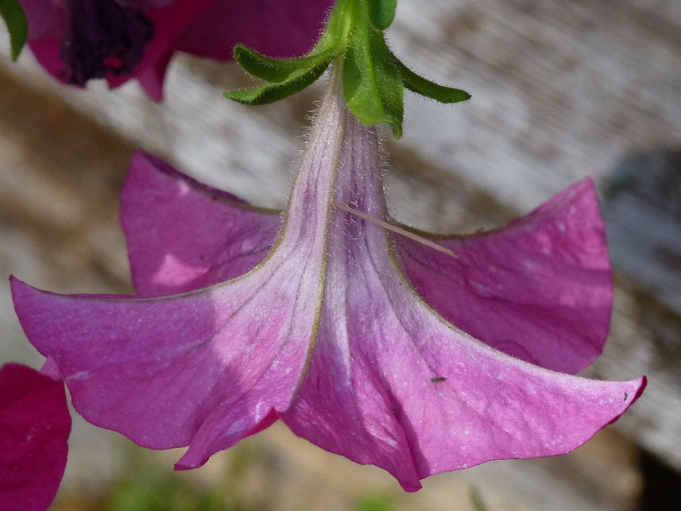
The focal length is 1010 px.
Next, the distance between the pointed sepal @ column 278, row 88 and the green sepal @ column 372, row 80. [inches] roughly 0.4 inches
